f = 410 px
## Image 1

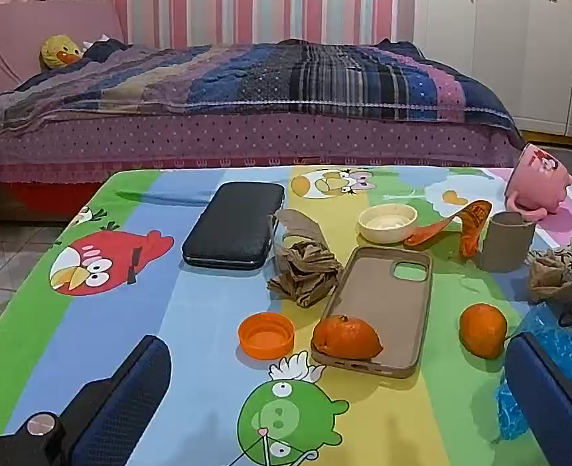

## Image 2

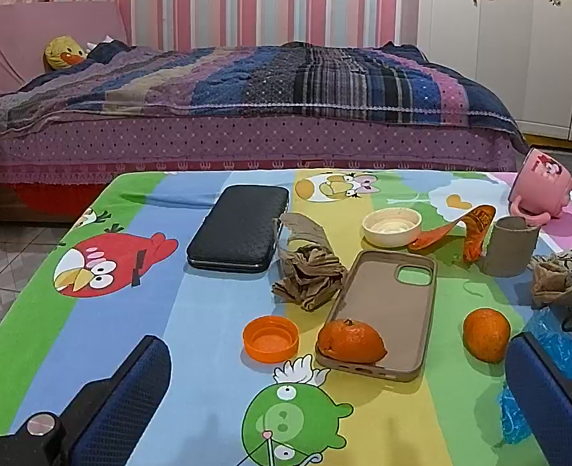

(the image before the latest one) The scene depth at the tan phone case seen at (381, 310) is 0.31 m.
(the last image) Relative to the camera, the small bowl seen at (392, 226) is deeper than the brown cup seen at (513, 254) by 0.08 m.
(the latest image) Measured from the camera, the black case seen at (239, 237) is 0.40 m away.
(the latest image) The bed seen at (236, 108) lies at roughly 1.17 m from the camera.
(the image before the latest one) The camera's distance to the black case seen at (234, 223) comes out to 0.42 m.
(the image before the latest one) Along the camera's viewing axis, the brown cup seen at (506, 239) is 0.33 m out.
